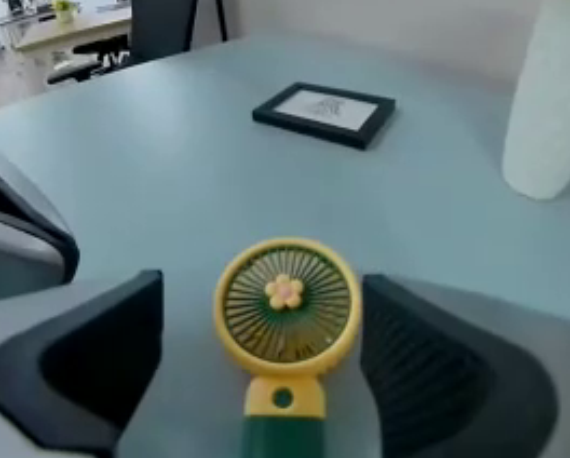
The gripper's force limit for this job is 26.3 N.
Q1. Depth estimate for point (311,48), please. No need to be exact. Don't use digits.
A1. six hundred ten millimetres

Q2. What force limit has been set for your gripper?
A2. 26.3 N

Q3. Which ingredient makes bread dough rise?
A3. Yeast

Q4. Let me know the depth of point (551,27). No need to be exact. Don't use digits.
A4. one hundred seventy-seven millimetres

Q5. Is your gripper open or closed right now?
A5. My gripper is open.

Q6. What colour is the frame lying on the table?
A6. Black

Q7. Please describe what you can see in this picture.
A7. A small yellow and green handheld fan lies between my open gripper jaws on a grey-blue table, with a black picture frame and a white object further back.

